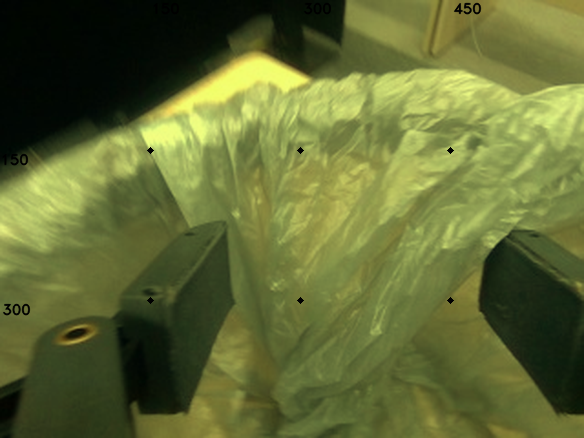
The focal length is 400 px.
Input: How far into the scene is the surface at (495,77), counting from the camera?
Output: 1.54 m
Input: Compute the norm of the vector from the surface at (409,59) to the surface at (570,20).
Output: 0.84 m
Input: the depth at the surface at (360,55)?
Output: 1.63 m
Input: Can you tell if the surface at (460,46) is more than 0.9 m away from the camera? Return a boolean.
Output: true
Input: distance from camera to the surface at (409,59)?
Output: 1.60 m
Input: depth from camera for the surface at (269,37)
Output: 1.62 m
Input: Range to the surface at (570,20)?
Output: 1.72 m
